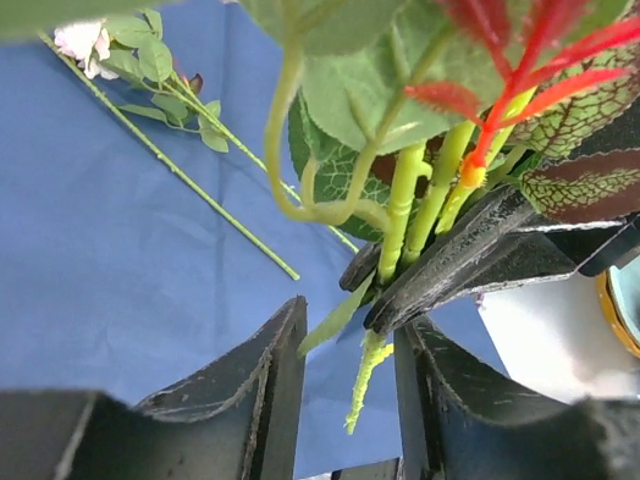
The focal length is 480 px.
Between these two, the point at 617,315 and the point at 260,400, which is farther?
the point at 617,315

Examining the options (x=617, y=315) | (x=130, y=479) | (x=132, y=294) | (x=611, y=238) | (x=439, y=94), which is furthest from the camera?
(x=617, y=315)

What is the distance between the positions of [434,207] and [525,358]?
0.593m

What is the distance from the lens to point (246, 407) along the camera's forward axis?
0.240 feet

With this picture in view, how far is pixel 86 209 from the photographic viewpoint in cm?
43.3

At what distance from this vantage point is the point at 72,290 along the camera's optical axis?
0.402 m

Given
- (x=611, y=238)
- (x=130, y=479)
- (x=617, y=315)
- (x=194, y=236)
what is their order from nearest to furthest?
1. (x=130, y=479)
2. (x=611, y=238)
3. (x=194, y=236)
4. (x=617, y=315)

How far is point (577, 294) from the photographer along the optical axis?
2.338 feet

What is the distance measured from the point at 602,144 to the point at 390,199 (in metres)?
0.052

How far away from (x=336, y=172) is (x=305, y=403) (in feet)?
1.256

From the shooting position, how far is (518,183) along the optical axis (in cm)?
9.7

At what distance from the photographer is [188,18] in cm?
57.6

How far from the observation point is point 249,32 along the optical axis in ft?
2.019

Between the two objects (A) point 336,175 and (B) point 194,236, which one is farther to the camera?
(B) point 194,236

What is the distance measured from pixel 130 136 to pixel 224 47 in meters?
0.180

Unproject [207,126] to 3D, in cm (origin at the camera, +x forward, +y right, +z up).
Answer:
(52.3, -12.0, 12.1)

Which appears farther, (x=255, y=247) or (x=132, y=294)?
(x=255, y=247)

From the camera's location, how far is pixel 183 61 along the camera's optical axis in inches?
21.52

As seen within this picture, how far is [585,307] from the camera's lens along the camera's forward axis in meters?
0.711

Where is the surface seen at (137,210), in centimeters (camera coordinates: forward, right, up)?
(45.4, -16.8, 2.7)

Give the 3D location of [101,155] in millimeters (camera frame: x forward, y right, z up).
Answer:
(461, -203, 79)

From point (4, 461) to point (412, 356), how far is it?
0.076 meters

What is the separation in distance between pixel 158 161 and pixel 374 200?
17.10 inches
